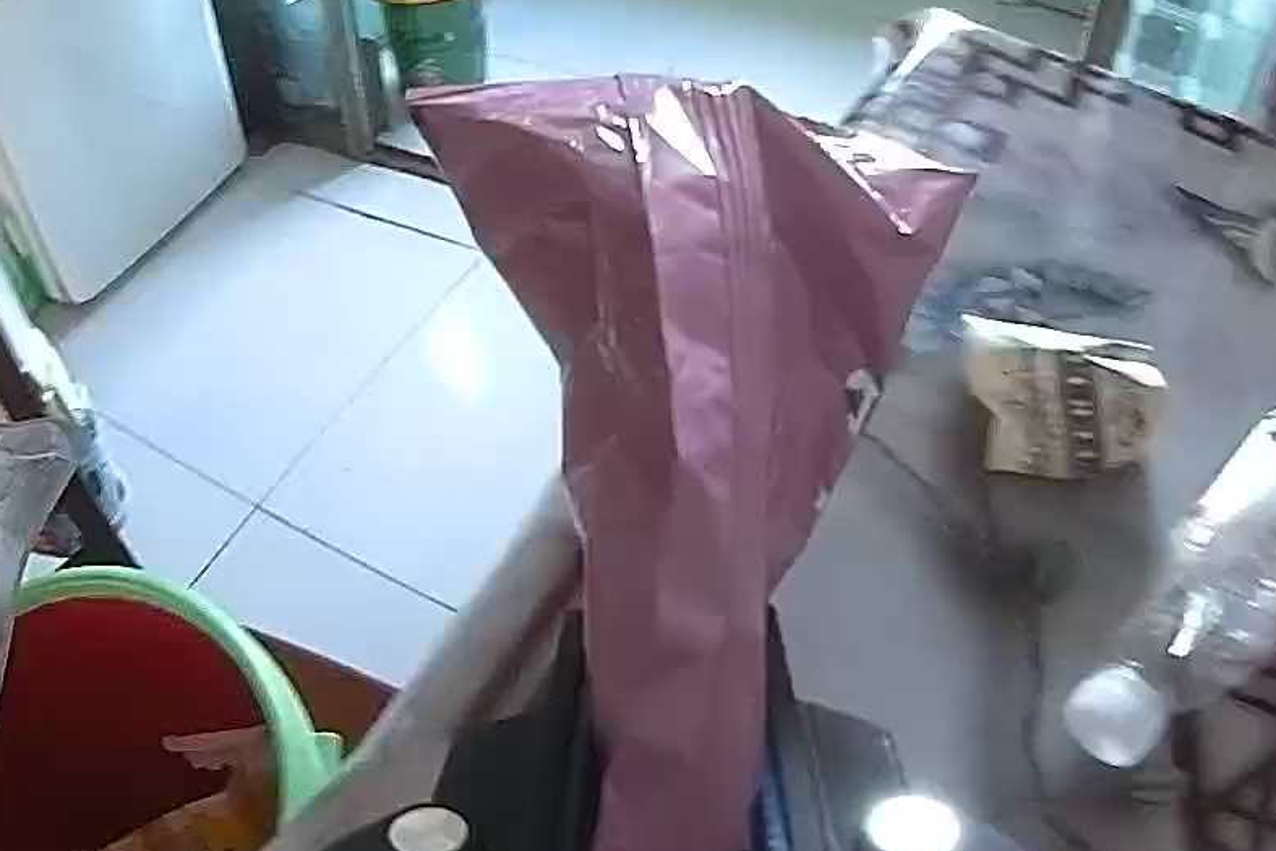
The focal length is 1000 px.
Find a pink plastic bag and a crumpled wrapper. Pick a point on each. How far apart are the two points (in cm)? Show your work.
Pink plastic bag: pixel (678, 410), depth: about 9.6 cm
Crumpled wrapper: pixel (1059, 404), depth: about 38.7 cm
Offset across the image: about 15.8 cm
Depth offset = 38.7 - 9.6 = 29.1 cm
Straight-line distance = sqrt(offset across the image^2 + depth offset^2) = sqrt(15.8^2 + 29.1^2) = 33.1 cm
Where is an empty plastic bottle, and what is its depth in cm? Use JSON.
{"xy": [1244, 569], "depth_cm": 30.8}
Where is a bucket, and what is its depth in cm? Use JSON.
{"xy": [111, 718], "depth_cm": 47.0}
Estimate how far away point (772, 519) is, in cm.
10.4
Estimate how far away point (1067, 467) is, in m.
0.391
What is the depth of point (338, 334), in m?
1.499
